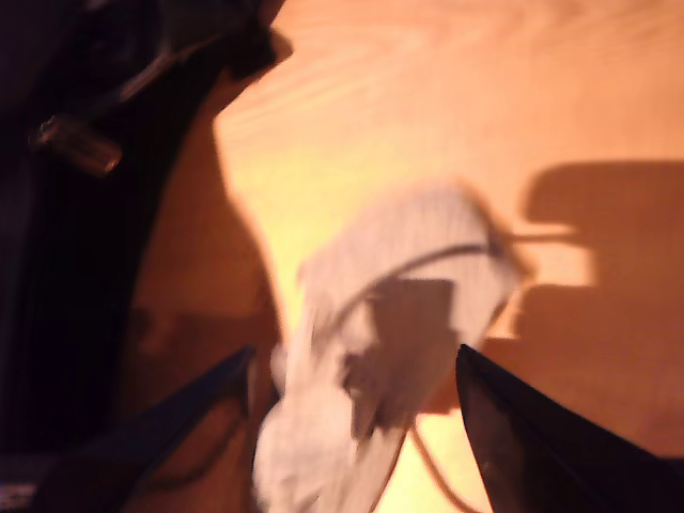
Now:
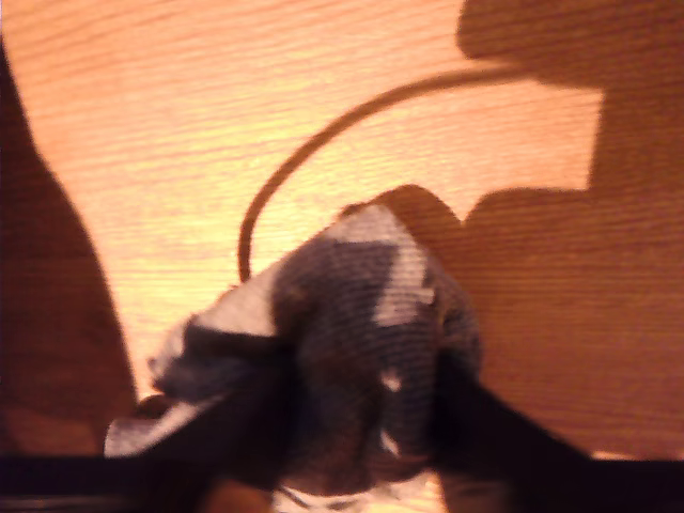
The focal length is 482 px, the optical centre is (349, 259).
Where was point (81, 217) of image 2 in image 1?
[259, 242]
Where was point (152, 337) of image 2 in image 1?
[300, 312]
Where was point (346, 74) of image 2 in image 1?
[418, 153]
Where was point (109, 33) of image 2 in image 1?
[285, 143]
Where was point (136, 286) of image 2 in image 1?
[291, 281]
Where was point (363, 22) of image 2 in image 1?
[426, 129]
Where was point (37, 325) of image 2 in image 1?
[223, 312]
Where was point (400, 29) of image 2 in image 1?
[445, 131]
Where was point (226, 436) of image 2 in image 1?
on the gripper
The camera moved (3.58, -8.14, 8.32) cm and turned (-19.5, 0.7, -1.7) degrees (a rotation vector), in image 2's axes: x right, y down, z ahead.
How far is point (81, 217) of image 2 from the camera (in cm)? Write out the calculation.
Match in image 1: (259, 242)
Lens distortion: small
With the camera's turn undone = (259, 242) rotated by (19.5, -0.7, 1.7) degrees = (249, 66)
Parallax in x = 249 - 81 = 168 px
Pixels from centre = 249 - 349 = -100 px
Depth = (focal length · move right - pixels from centre · move ahead) / parallax = (482 · 3.58 - (-100) · 8.32) / 168 = (1725.56 - (-832)) / 168 = 2557.56 / 168 = 15.2 cm
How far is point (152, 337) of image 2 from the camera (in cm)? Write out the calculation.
Match in image 1: (300, 312)
Lens distortion: small
With the camera's turn undone = (300, 312) rotated by (19.5, -0.7, 1.7) degrees = (294, 144)
Parallax in y = 144 - 337 = -193 px
Pixels from centre = 144 - 259 = -115 px
Depth = (focal length · move down - pixels from centre · move ahead) / parallax = (482 · (-8.14) - (-115) · 8.32) / (-193) = (-3923.48 - (-956.8)) / (-193) = -2966.68 / (-193) = 15.4 cm
